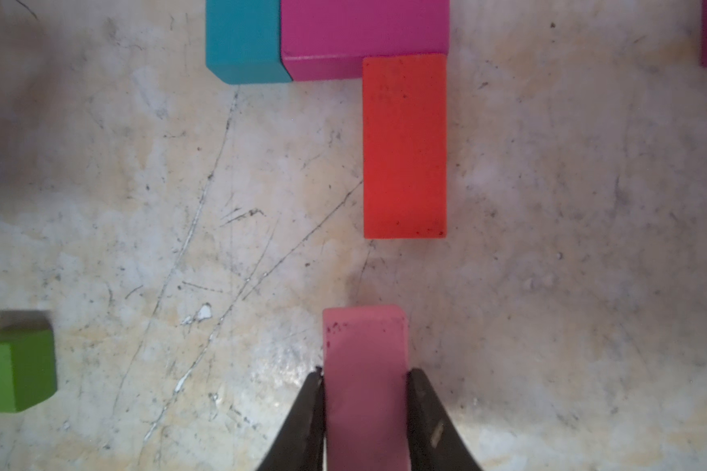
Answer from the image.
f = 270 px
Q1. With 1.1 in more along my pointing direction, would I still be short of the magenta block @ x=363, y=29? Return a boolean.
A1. true

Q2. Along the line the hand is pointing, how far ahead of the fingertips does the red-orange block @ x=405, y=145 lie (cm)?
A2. 3.8

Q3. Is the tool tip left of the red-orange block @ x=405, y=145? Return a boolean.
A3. true

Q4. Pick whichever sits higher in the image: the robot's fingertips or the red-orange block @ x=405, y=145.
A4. the red-orange block @ x=405, y=145

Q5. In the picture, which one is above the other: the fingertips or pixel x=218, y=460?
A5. the fingertips

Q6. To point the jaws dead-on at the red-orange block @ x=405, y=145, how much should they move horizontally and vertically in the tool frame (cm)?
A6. 1.4 right and 7.3 up

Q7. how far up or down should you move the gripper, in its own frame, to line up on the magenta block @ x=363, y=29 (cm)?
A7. 10.7 up

